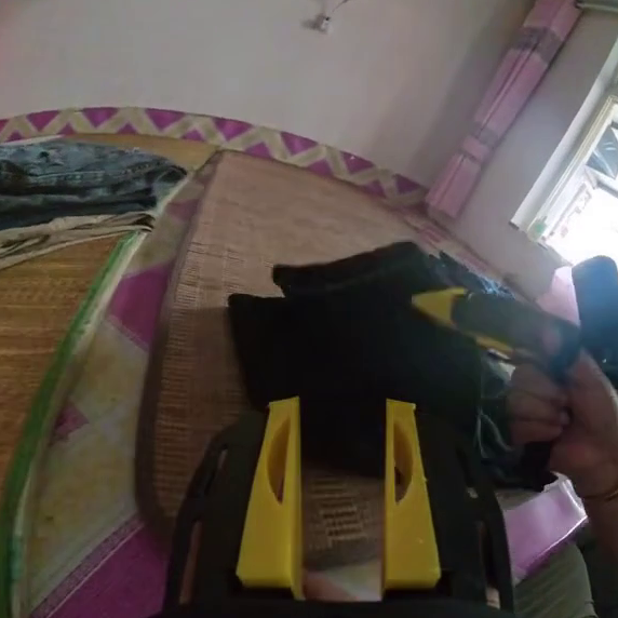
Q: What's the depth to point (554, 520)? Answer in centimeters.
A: Looks like 29.1 centimeters.
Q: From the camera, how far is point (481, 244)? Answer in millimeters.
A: 1971 millimeters.
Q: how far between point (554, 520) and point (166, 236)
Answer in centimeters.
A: approx 87.4 centimeters
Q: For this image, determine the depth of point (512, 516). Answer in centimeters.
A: Around 27.7 centimeters.
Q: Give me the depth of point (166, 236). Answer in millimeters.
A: I'd say 600 millimeters.
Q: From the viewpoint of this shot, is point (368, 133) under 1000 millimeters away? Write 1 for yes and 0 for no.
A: 0
